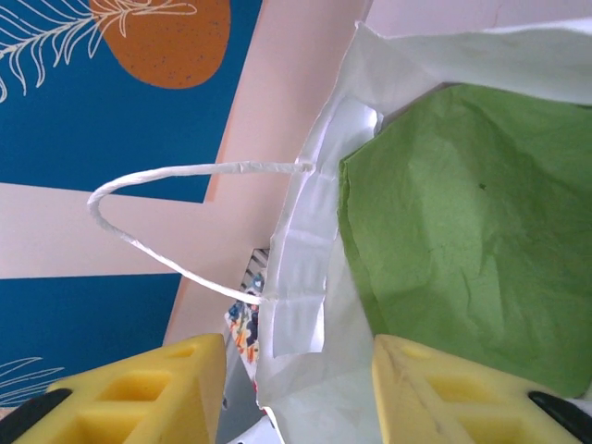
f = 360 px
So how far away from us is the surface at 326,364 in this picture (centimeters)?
23
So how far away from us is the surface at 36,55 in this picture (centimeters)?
35
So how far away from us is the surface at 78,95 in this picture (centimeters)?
39
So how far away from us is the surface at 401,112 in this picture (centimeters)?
21
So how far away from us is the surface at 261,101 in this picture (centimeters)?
52
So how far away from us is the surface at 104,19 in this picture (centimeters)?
37
